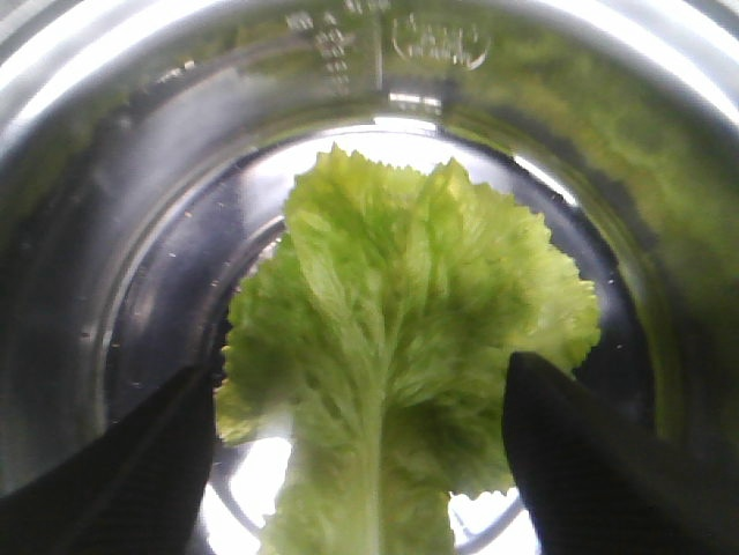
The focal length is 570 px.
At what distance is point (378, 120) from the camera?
206 mm

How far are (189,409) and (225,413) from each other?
0.04 meters

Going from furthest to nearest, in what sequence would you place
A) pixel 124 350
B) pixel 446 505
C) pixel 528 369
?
pixel 124 350
pixel 446 505
pixel 528 369

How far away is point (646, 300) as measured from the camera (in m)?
0.16

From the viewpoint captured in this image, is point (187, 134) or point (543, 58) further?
point (187, 134)

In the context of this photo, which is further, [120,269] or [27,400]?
[120,269]

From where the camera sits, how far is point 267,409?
5.41 inches

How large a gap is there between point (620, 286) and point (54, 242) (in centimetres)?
16.3

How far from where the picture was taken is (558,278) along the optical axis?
137 mm

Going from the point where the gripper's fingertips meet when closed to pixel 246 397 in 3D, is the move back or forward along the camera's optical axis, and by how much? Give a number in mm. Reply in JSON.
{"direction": "forward", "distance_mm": 19}

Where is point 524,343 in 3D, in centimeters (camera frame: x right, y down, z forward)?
(4.1, 2.2, 13.8)

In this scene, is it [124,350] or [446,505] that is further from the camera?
[124,350]

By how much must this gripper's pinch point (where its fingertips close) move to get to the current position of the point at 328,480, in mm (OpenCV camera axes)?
(-6, 20, 7)

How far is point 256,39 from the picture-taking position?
5.36 inches

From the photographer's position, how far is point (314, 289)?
0.13 meters

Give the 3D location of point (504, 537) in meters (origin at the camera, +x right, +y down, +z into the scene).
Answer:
(0.043, 0.082, 0.168)

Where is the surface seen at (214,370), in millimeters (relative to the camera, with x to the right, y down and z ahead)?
(-51, 42, 206)

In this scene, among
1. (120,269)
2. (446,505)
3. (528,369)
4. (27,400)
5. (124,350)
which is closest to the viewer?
(528,369)

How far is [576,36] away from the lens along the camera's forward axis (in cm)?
12.3

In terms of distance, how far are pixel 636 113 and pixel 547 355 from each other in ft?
0.20

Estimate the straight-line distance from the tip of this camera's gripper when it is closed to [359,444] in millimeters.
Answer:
14

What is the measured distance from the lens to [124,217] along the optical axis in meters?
0.19

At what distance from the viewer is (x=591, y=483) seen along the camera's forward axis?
81 millimetres

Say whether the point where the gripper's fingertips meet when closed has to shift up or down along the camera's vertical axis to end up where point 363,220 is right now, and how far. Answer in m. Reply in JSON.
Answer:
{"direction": "up", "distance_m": 0.037}

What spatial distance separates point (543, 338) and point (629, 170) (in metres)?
0.05

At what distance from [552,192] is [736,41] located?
68mm

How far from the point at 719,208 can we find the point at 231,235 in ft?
0.44
